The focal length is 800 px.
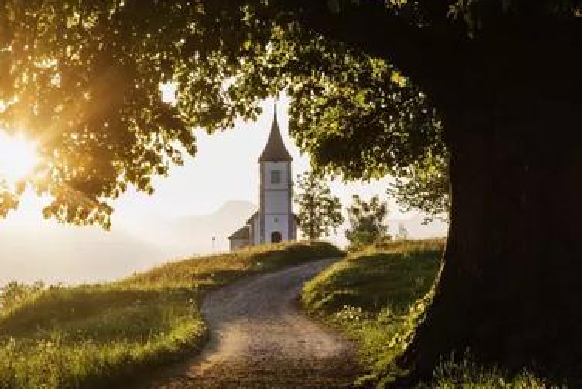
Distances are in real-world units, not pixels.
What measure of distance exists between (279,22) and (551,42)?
3.74 meters

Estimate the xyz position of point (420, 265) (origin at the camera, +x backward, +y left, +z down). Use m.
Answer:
(-28.75, -4.63, 2.55)

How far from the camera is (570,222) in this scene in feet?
35.4

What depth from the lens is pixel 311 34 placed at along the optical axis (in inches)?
551

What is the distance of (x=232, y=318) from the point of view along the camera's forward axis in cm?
2280

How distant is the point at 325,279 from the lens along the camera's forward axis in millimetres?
28251

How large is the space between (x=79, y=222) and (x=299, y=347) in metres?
6.12

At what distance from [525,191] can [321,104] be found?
7.25m

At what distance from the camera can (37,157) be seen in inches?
464

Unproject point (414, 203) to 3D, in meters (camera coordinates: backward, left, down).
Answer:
(-67.56, -10.38, 0.77)

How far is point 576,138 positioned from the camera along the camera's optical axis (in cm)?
1089

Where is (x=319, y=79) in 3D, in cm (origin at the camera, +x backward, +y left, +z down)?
(-1647, -59, -237)

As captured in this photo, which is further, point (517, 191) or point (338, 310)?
point (338, 310)

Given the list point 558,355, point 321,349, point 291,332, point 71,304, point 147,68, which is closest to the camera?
point 558,355

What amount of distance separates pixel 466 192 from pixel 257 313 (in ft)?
43.8

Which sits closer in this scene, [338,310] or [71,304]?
[338,310]

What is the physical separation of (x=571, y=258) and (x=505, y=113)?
2.11m

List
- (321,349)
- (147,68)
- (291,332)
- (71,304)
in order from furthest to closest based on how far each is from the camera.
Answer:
(71,304) > (291,332) > (321,349) > (147,68)

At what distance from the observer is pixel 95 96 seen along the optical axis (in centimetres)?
1111

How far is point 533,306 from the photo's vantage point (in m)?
10.6

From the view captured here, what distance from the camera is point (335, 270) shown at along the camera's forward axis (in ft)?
100

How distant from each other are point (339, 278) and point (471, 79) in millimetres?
17012

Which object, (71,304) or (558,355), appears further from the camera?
(71,304)
